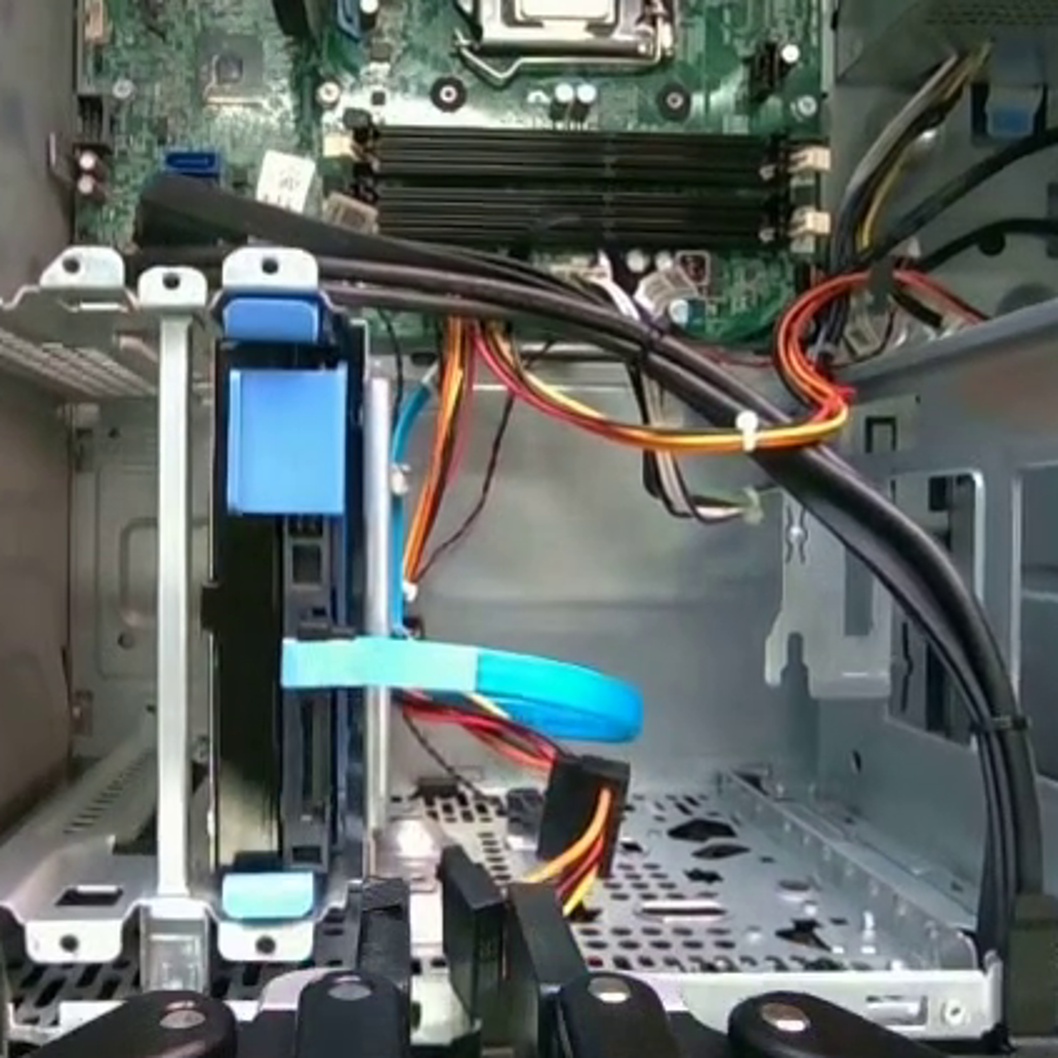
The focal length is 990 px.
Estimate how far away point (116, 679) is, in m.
0.333
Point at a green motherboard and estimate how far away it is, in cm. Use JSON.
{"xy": [188, 58], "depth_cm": 32.0}
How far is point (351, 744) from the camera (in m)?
0.192
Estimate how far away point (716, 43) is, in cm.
32.7
